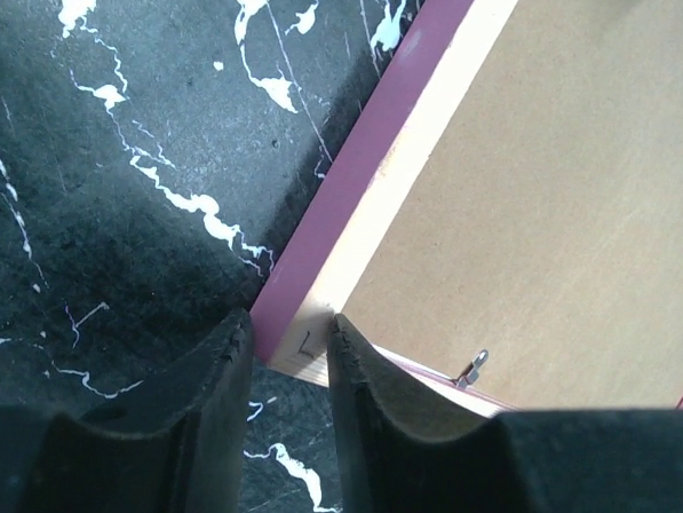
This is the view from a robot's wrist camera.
Operator: Point column 283, row 4 — depth in centimeters?
Robot: 12.7 cm
Operator: Point column 9, row 172 — depth in centimeters?
Robot: 10.2 cm
Operator: Point column 572, row 259 — depth in centimeters?
Robot: 24.5 cm
Operator: Point column 493, row 167 — depth in centimeters?
Robot: 18.5 cm
Operator: Point column 568, row 397 — depth in centimeters?
Robot: 30.0 cm
Operator: Point column 326, row 63 — depth in centimeters?
Robot: 14.1 cm
Operator: I want to know how far point column 616, row 85 is from the camera. Give it in centimeters.
Robot: 21.4 cm
Operator: Please determine how far apart point column 572, row 259 and point column 493, row 167 are. Give it in centimeters.
Robot: 8.7 cm
